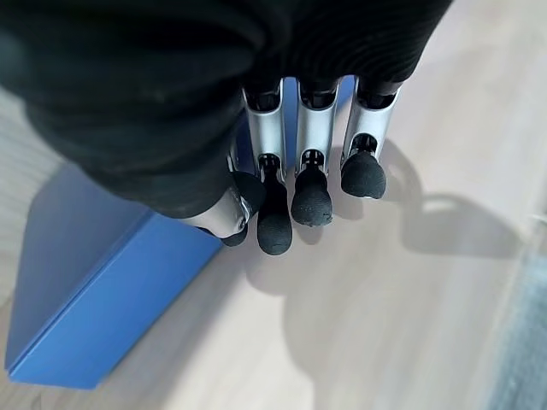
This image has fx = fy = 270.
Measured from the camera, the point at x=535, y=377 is 10.4 cm away.
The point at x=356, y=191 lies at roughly 11.3 cm from the camera.
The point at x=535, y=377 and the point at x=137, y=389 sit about 21.8 cm from each other.
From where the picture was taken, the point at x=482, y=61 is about 18.9 cm away.
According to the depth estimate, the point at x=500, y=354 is 11.0 cm from the camera.
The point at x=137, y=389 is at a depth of 18.7 cm.
